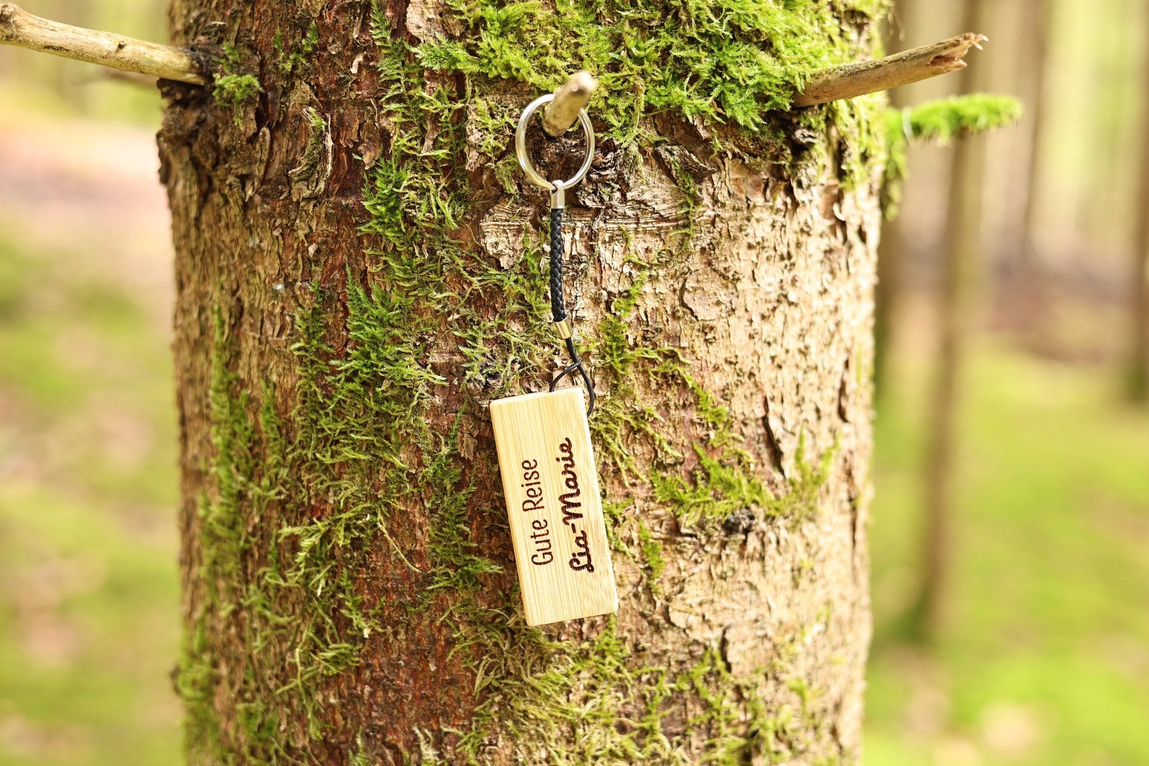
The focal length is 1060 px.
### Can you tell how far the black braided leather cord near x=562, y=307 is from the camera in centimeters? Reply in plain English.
It's roughly 28 cm from the lens.

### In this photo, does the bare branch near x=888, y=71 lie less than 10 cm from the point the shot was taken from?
nope

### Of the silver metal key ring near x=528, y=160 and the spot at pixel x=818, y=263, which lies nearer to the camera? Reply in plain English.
It's the silver metal key ring near x=528, y=160.

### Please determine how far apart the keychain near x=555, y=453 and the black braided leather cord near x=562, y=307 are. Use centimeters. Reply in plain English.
Roughly 4 cm.

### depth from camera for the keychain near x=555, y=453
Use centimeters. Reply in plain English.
Depth: 28 cm.

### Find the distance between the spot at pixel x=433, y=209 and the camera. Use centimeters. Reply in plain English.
That's 28 cm.

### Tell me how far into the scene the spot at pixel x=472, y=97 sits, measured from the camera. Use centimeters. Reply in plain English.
I'd estimate 27 cm.

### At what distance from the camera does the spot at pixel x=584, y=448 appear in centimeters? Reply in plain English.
Somewhere near 28 cm.

